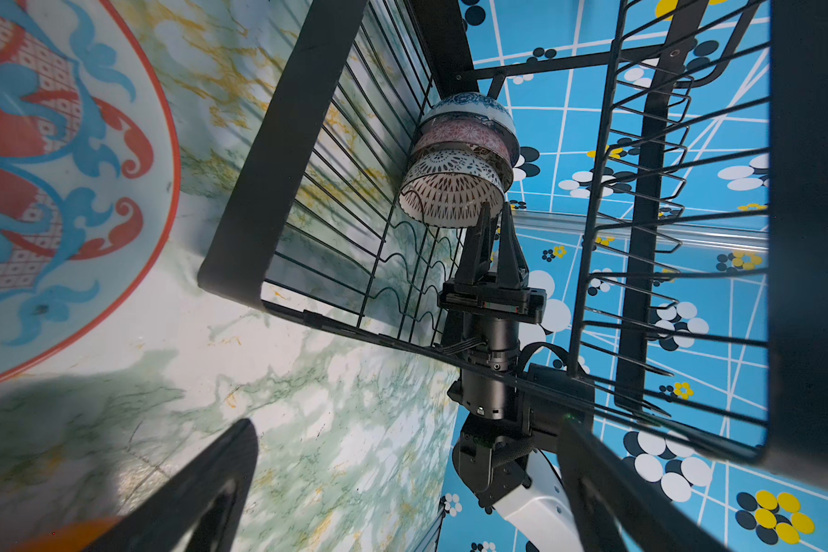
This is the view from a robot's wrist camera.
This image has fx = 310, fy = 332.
Exercise: find the lateral displacement from the fingertips to the pink-patterned bowl at 62,163. Give it in meters.
=> 0.127m left
In this camera frame, is the pink-patterned bowl at 62,163 above or below where the gripper is pointing, i.e. should it move up or down?
=> up
How far forward is the pink-patterned bowl at 62,163, measured from the fingertips along where the gripper points, in meters?
=> 0.056m
